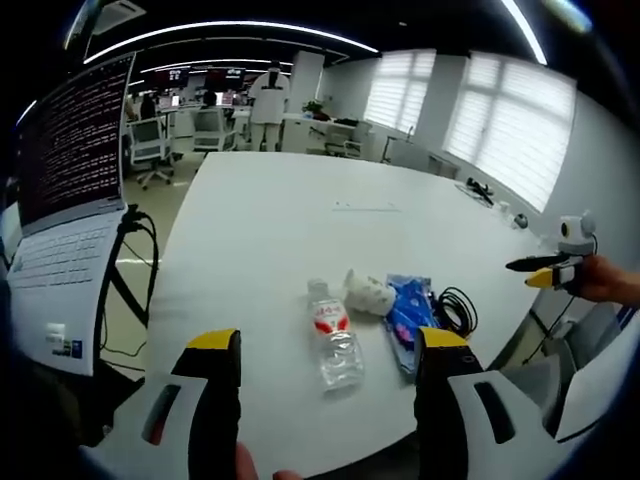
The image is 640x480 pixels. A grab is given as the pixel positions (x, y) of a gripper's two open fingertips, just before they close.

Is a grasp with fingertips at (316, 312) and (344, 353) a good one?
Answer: No

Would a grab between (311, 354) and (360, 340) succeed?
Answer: Yes

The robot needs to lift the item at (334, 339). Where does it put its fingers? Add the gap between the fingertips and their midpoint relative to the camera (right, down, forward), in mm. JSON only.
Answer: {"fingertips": [[304, 338], [353, 325]], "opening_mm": 78, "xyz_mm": [4, 133, 283]}

